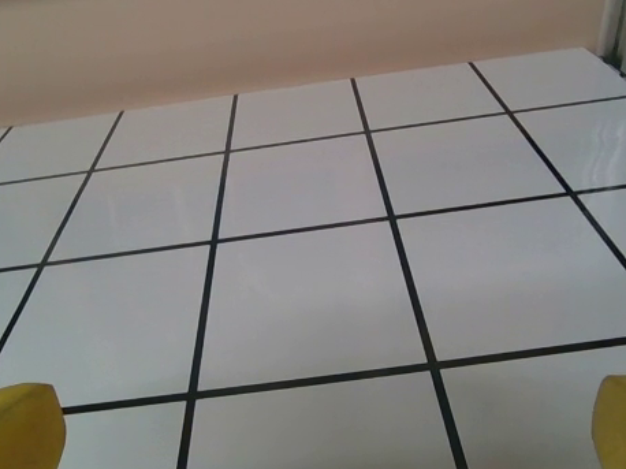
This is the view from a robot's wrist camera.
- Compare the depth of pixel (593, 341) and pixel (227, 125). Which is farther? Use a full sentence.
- In terms of distance to the camera, between pixel (593, 341) and pixel (227, 125) the larger belongs to pixel (227, 125).
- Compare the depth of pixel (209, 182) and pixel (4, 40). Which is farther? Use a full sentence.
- In terms of distance to the camera, between pixel (209, 182) and pixel (4, 40) the larger belongs to pixel (4, 40).
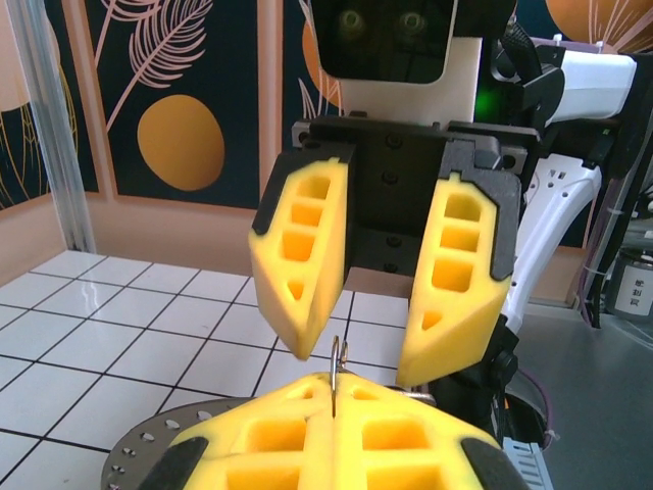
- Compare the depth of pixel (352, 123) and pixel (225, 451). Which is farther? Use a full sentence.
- In terms of distance to the camera, between pixel (352, 123) and pixel (225, 451) the larger belongs to pixel (352, 123).
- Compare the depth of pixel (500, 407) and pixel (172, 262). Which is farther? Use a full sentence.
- In terms of distance to the camera, between pixel (500, 407) and pixel (172, 262) the larger belongs to pixel (172, 262).
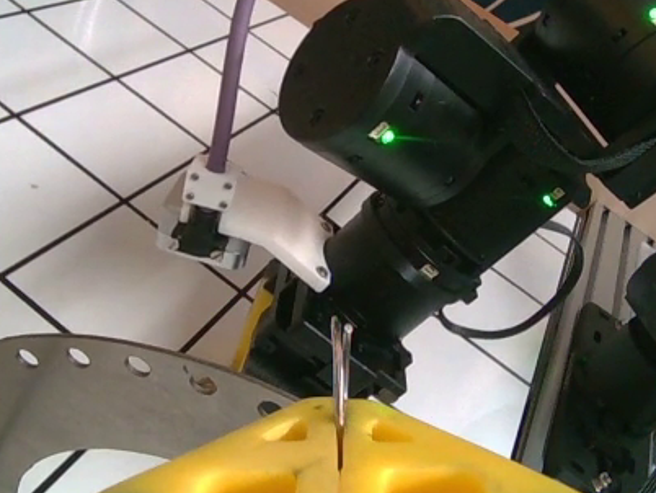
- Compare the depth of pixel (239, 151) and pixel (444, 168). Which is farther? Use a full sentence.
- In terms of distance to the camera, between pixel (239, 151) and pixel (444, 168) the larger belongs to pixel (239, 151).
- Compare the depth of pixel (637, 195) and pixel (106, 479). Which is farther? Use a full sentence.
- In terms of distance to the camera, between pixel (637, 195) and pixel (106, 479) the larger belongs to pixel (106, 479).
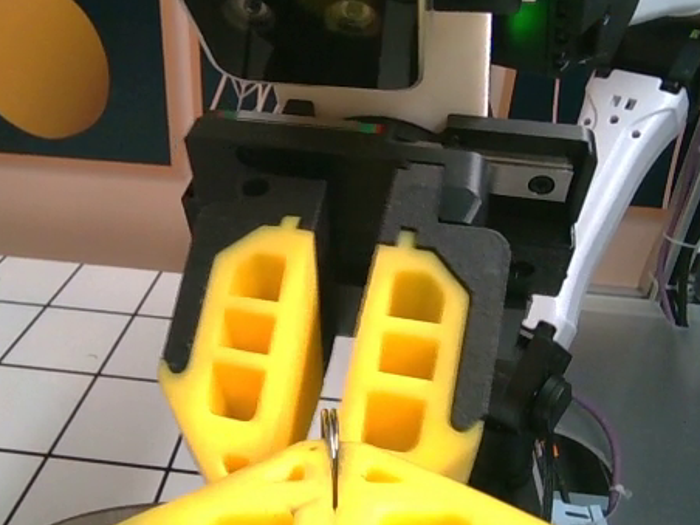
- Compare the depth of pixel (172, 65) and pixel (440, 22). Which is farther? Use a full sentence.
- In terms of distance to the camera, between pixel (172, 65) and pixel (440, 22) the larger belongs to pixel (172, 65).
